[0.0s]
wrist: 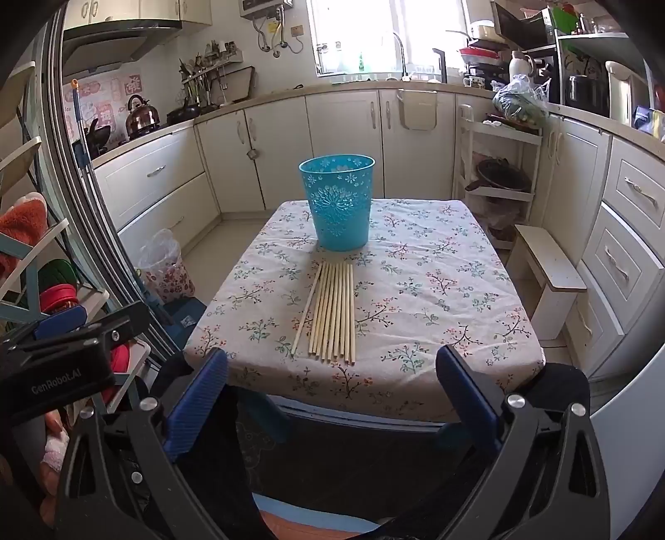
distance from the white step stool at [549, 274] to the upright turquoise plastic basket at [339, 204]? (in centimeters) 69.2cm
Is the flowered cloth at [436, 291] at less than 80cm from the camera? yep
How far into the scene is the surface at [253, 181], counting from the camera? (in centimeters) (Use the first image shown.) 144.1cm
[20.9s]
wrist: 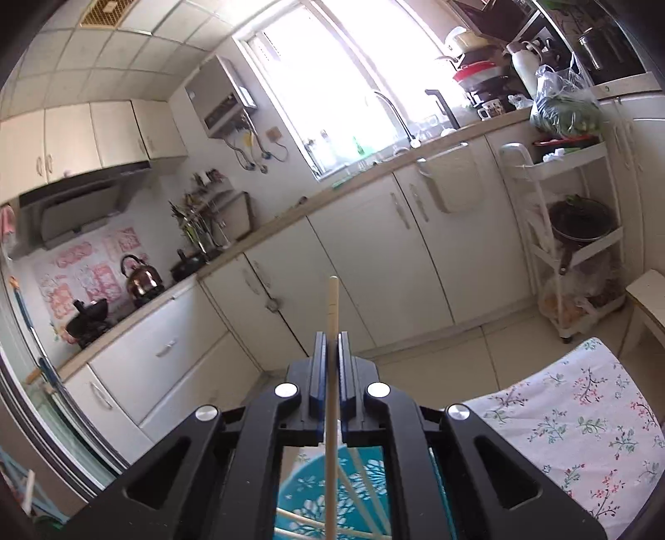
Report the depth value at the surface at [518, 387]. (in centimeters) 25.4cm
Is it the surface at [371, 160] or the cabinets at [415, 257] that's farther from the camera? the surface at [371, 160]
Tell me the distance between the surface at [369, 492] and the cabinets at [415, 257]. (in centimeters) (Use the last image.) 86.7cm
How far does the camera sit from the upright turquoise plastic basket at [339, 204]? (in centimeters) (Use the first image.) 41.0cm
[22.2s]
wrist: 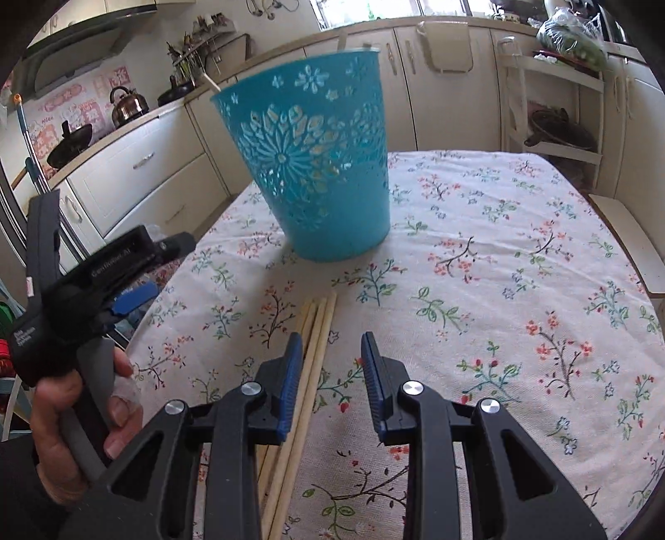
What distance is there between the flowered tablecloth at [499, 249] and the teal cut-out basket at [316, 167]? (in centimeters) 15.8cm
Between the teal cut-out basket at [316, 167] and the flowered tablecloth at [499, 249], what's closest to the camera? the teal cut-out basket
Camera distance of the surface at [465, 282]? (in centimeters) 16.7cm
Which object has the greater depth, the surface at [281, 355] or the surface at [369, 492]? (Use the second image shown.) the surface at [281, 355]
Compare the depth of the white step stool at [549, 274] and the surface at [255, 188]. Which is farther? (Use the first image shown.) the surface at [255, 188]
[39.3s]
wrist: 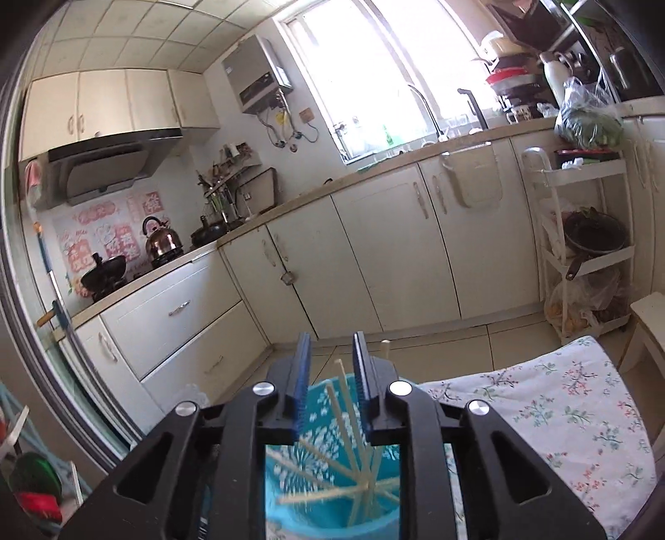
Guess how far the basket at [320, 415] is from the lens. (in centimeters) 19.2cm
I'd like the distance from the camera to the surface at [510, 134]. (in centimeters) 62.1cm
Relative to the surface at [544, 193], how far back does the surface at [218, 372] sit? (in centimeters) 62.3cm
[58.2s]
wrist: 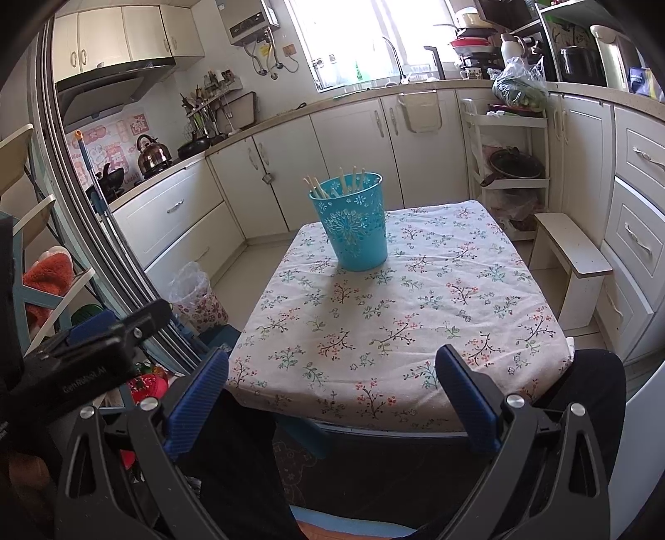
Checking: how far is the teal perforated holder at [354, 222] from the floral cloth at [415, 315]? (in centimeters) 18.0cm
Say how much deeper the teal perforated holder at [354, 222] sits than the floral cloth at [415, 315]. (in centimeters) 5.5cm
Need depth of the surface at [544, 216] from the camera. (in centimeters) 70.6cm
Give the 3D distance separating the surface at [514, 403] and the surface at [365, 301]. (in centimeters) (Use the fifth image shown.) 35.5cm
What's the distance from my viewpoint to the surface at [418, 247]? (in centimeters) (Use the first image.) 46.5cm
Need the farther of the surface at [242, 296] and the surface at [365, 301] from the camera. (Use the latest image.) the surface at [242, 296]
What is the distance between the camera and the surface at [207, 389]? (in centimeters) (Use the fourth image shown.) 107.9cm
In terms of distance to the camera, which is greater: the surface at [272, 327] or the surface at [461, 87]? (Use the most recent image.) the surface at [461, 87]
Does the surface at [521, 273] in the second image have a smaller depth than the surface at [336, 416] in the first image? nope
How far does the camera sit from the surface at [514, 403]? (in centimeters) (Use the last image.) 6.1cm
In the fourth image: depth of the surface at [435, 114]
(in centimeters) 115.9cm
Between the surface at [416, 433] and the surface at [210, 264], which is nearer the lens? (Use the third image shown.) the surface at [416, 433]
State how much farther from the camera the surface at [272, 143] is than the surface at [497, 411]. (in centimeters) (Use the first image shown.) 119.7cm
